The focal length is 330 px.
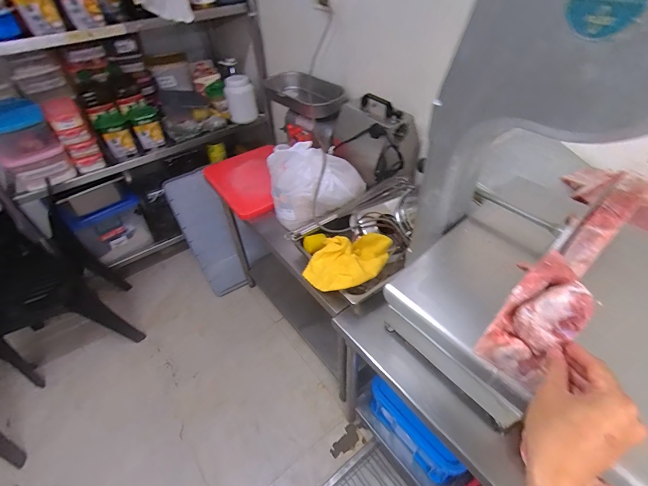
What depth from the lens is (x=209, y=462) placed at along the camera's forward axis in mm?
1492

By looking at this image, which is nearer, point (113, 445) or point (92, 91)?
point (113, 445)

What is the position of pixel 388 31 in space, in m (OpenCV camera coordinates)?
(0.258, -0.845, 1.317)

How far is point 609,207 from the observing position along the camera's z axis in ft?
1.518

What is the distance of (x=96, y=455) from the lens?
1.546 meters

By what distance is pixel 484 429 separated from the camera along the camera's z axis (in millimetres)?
727

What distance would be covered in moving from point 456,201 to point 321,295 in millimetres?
545

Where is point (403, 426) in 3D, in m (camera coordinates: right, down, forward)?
(0.286, 0.660, 1.183)

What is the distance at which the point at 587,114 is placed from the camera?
1.127 ft

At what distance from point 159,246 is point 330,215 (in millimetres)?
1650

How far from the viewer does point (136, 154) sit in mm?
1893

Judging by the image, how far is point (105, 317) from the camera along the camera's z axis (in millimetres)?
1813

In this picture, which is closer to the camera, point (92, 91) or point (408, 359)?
point (408, 359)

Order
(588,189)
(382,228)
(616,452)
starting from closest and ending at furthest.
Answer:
(616,452) → (588,189) → (382,228)

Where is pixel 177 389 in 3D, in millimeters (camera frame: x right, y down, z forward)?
(-768, 770, 1734)

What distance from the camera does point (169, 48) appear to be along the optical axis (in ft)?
6.943

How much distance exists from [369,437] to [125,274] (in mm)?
1853

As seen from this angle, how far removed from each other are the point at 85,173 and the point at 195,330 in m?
1.030

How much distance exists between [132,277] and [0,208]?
2.965ft

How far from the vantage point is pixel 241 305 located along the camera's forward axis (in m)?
2.074

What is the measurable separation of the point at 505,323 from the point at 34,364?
2557mm

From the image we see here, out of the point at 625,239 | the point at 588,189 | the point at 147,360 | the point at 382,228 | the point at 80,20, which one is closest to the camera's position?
the point at 625,239

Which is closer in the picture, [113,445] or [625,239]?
[625,239]
